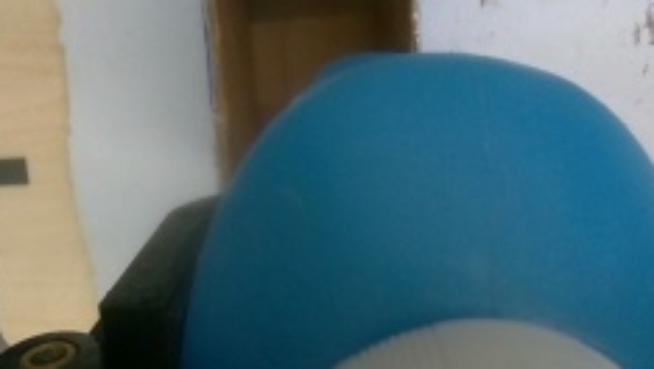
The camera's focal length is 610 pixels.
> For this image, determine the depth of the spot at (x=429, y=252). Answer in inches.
~2.7 in
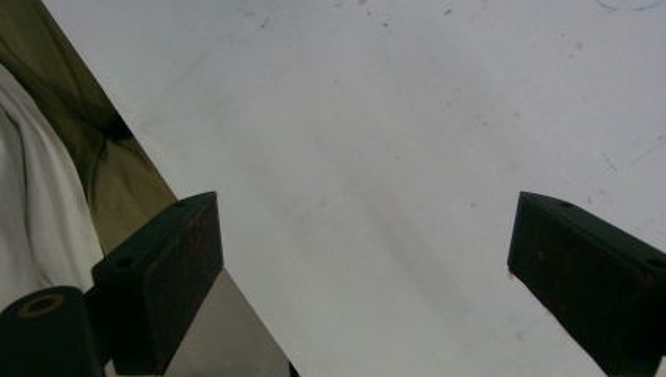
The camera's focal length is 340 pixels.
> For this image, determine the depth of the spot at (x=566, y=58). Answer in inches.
~9.5 in
